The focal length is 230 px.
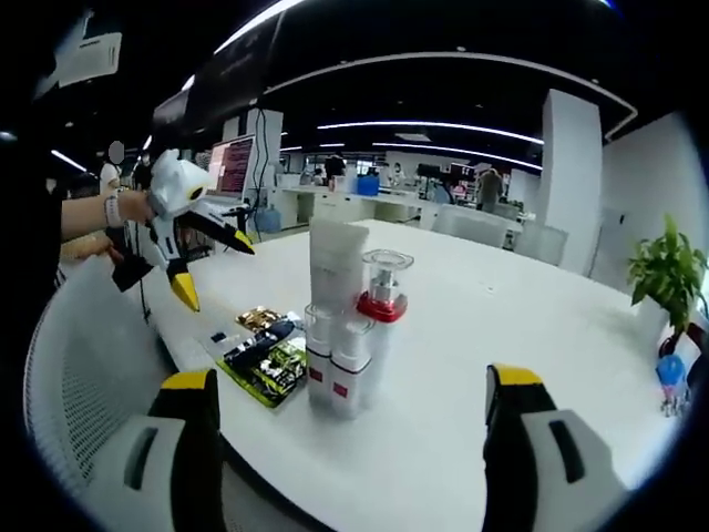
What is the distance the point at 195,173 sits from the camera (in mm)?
230

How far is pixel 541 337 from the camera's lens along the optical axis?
0.32 metres

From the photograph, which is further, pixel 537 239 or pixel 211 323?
pixel 537 239

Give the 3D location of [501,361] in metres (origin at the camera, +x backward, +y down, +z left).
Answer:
(-0.279, 0.146, -0.227)

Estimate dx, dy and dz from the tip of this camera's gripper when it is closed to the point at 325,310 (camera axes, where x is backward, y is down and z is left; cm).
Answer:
(-6.2, -1.8, 3.3)

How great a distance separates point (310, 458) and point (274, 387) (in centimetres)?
9.8

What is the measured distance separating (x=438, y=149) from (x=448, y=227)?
4.53 metres

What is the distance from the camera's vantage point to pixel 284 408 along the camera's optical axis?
0.681ft

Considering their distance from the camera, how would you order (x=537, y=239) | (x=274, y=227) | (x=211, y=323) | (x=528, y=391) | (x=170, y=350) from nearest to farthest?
(x=528, y=391), (x=170, y=350), (x=211, y=323), (x=537, y=239), (x=274, y=227)

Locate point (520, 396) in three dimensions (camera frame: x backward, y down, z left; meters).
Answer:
(-0.063, 0.052, -0.067)

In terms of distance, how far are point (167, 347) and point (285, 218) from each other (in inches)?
142.91

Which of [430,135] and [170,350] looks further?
[430,135]

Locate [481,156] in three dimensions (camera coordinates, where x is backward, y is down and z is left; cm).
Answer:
(-435.0, -250.9, -299.1)

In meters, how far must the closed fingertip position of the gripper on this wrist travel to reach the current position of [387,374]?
0.17

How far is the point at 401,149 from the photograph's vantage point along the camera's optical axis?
503.2cm

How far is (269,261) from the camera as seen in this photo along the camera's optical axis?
0.61 metres

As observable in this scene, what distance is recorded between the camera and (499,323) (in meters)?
0.38

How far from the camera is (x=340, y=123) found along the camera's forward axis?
4740 millimetres

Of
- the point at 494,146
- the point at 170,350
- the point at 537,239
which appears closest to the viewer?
the point at 170,350

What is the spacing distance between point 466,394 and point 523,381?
20.6 cm

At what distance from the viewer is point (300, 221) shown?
3.88 meters

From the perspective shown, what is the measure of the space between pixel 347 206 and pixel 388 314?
9.490 ft

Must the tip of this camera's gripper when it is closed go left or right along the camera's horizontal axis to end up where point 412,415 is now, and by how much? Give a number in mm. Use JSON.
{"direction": "right", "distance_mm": 55}

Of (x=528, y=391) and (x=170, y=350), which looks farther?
(x=170, y=350)

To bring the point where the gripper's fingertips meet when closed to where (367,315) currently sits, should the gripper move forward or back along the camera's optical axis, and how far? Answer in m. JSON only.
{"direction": "forward", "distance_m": 0.057}

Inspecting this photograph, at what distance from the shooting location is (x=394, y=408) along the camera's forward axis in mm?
219

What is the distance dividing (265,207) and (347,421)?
150.19 inches
